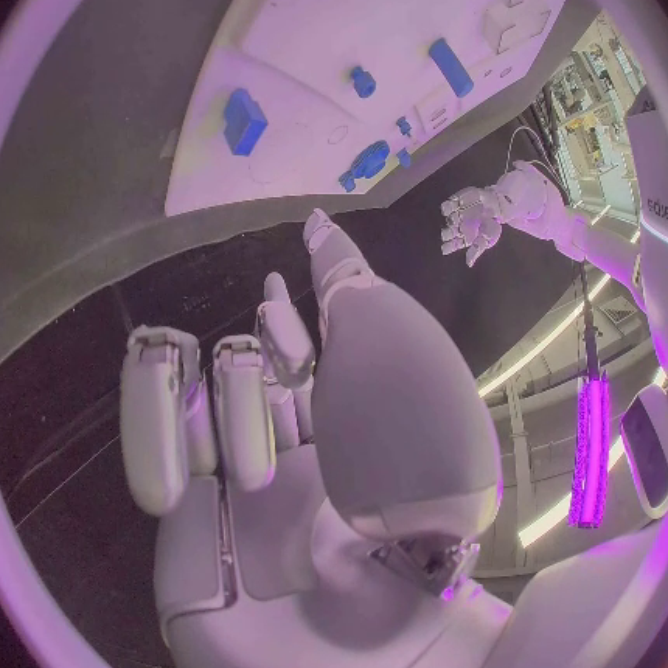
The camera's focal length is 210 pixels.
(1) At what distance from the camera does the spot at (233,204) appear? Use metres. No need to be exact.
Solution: About 0.18 m
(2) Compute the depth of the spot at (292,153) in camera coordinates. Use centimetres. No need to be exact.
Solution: About 16 cm
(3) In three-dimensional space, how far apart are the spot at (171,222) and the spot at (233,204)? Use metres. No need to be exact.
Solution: About 0.06 m
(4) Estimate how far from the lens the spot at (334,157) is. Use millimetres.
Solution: About 208 mm
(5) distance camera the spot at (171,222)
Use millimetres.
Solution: About 136 mm
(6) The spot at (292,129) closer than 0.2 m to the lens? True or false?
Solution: True
